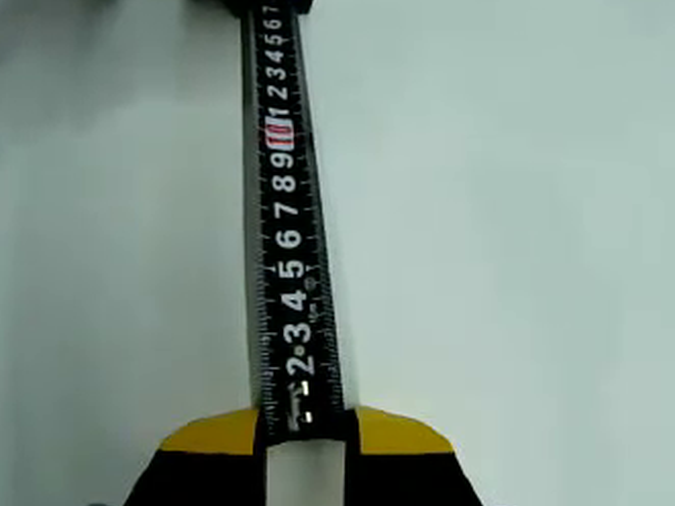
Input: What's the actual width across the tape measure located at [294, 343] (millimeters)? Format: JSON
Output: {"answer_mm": 23}
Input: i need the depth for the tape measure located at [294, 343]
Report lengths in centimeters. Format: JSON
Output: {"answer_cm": 11.7}
